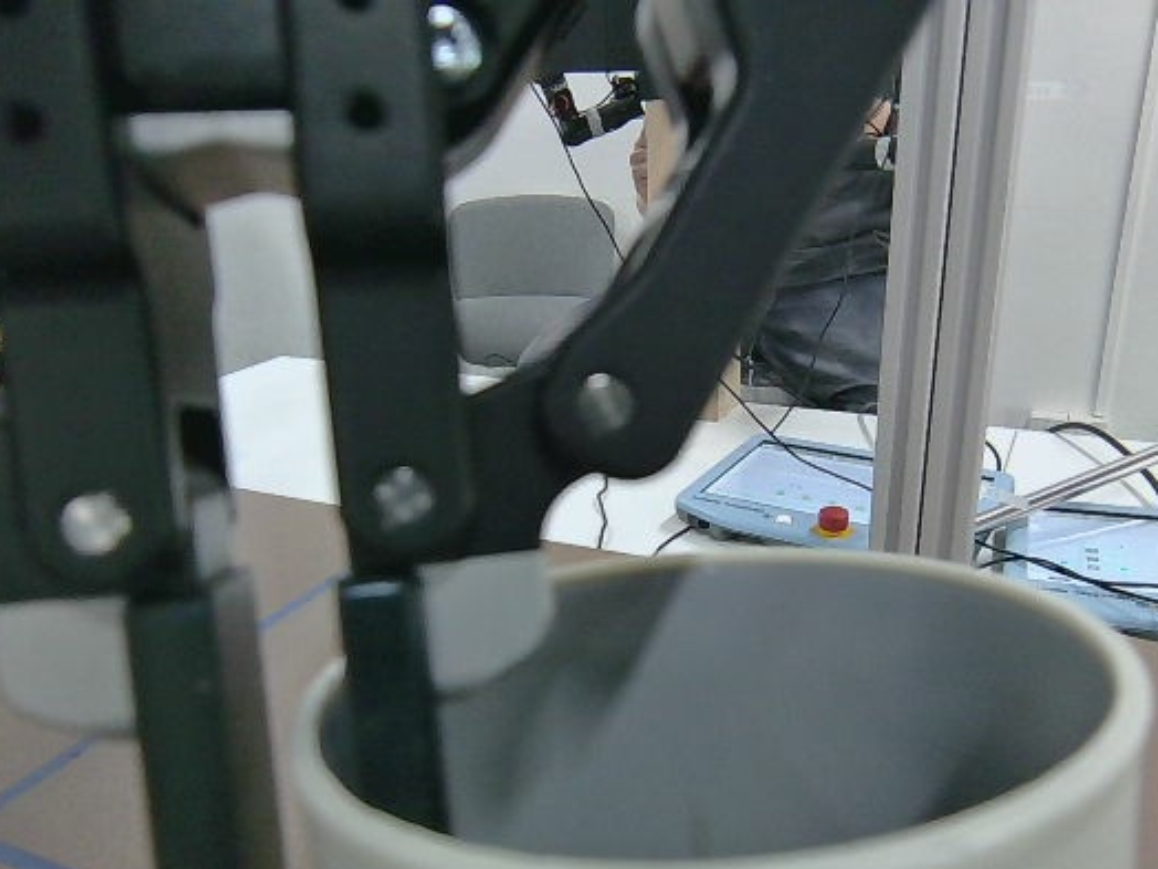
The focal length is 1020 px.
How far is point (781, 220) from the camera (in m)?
0.09
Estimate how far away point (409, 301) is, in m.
0.09
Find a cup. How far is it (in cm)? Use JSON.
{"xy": [792, 805], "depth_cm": 14.3}
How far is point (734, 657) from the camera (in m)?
0.15
